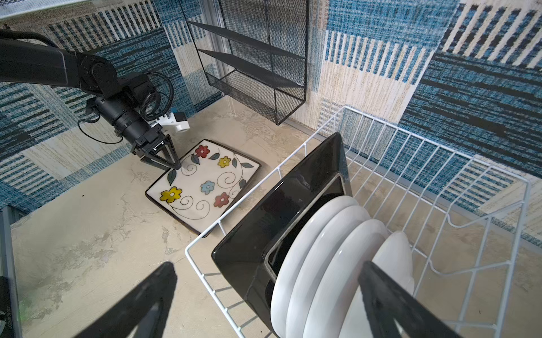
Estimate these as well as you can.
How far must the fingertips go to be at the plate at (290, 268)?
Options: 4.8 in | 10.5 in
-> 4.8 in
